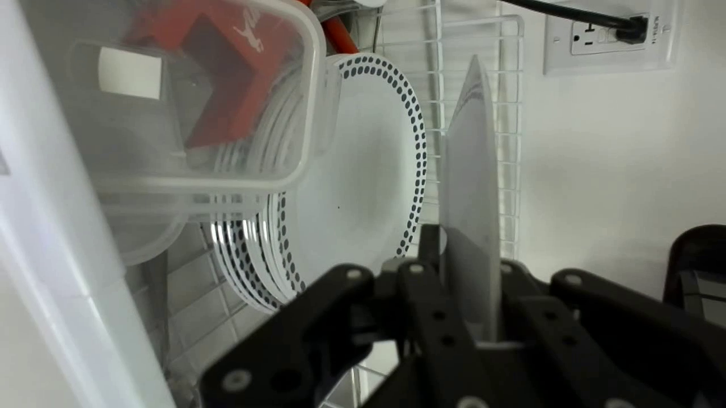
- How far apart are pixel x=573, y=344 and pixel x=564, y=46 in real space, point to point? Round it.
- 19 inches
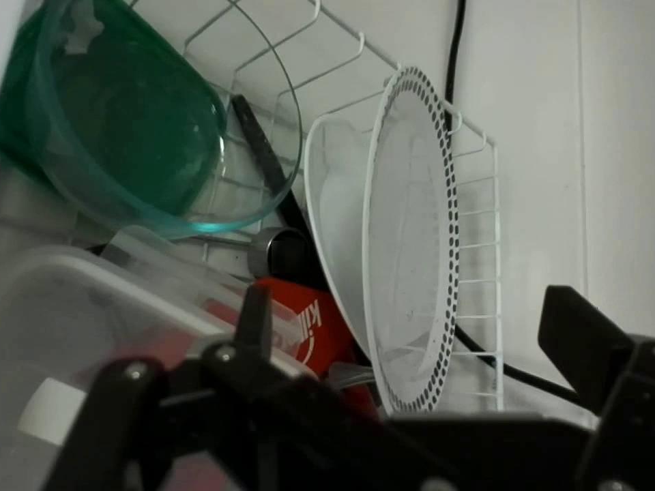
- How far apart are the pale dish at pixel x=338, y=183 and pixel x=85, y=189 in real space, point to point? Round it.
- 8 inches
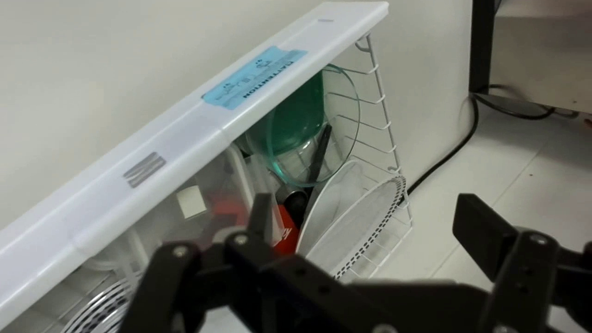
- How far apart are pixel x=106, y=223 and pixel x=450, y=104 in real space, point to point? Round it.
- 27 inches
